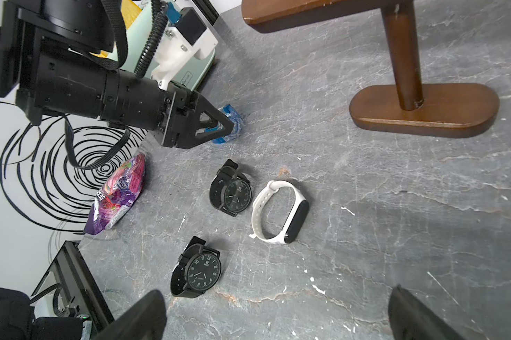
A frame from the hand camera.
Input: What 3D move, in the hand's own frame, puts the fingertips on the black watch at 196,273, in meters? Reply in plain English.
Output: In the end effector's own frame, reaching the black watch at 196,273 takes a move of 0.09 meters to the left, 0.13 meters down and 0.12 meters forward.
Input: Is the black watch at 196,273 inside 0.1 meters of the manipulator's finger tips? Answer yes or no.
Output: No.
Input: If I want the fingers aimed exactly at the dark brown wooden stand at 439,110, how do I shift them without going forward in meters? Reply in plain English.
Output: Getting the TCP in line with the dark brown wooden stand at 439,110 takes 0.14 meters to the right and 0.04 meters up.
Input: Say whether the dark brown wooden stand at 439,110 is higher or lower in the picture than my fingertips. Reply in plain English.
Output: In the picture, the dark brown wooden stand at 439,110 appears higher than the fingertips.
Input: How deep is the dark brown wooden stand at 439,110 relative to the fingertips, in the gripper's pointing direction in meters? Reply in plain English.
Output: Along where the gripper points, the separation between its tips and the dark brown wooden stand at 439,110 is 0.15 meters.
